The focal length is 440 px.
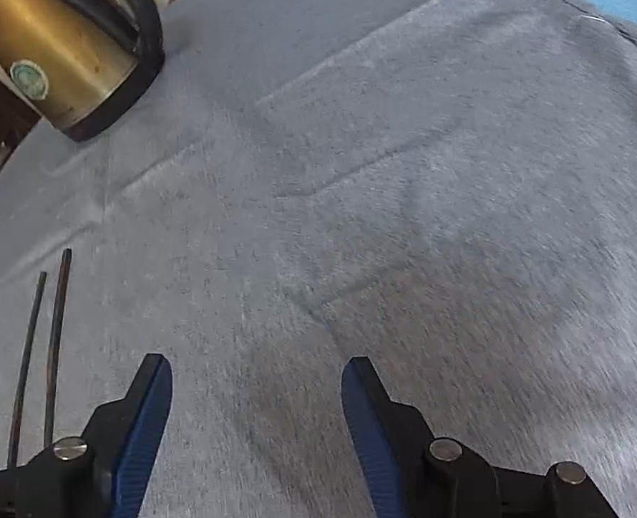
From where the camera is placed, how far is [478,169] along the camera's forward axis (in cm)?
20.1

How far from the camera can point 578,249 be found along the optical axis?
16.2 cm

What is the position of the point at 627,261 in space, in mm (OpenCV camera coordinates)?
(129, 2, 150)

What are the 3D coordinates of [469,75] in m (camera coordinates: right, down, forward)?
(0.091, -0.104, 0.230)

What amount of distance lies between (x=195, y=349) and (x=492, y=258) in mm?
151

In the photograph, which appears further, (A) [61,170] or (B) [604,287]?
(A) [61,170]

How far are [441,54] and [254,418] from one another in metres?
0.232

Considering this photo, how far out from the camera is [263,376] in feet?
0.645

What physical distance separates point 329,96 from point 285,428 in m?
0.200

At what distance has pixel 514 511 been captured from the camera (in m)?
0.069

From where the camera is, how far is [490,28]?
24.1 cm

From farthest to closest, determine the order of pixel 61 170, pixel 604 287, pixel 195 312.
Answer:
pixel 61 170 → pixel 195 312 → pixel 604 287

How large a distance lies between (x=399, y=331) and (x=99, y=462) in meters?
0.134

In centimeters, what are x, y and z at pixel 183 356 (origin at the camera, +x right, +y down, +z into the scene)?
(-7.0, 5.2, 22.1)

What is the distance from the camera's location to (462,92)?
0.227m

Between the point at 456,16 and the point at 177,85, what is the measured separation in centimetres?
25.5

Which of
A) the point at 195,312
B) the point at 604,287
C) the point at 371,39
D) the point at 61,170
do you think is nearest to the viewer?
the point at 604,287

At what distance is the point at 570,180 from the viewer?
17.7 centimetres

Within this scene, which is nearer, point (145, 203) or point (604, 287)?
point (604, 287)

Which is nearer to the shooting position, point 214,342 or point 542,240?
point 542,240

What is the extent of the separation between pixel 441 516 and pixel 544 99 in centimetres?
20.9

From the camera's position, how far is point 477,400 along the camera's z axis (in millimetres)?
154

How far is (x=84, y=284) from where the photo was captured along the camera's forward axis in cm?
28.9
